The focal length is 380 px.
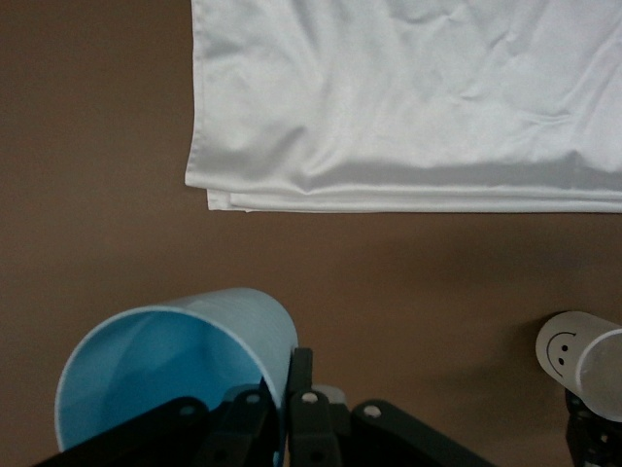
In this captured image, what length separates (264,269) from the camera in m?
0.461

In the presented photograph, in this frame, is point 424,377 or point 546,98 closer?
point 546,98

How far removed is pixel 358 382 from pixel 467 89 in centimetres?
37.3

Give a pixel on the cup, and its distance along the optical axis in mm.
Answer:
[175,365], 179 mm

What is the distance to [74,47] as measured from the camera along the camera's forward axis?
1.420 ft

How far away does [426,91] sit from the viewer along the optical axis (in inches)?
16.52

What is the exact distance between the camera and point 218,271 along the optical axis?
0.465m

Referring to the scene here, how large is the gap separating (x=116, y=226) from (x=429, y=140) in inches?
15.29

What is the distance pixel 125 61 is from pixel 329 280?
0.350 metres

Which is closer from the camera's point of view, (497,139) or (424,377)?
(497,139)

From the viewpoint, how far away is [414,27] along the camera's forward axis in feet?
1.349

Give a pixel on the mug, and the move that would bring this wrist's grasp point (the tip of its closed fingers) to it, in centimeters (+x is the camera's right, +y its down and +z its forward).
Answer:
(583,355), offset (27.6, 5.4, 20.3)

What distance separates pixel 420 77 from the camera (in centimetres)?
41.8

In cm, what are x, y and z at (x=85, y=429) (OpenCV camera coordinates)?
(-8.4, 7.0, 13.6)

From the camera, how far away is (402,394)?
18.79 inches

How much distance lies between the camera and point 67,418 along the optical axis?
130 mm

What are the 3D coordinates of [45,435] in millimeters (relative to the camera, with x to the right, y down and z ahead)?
(-369, 271, 513)

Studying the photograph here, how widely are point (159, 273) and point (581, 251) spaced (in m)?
0.509
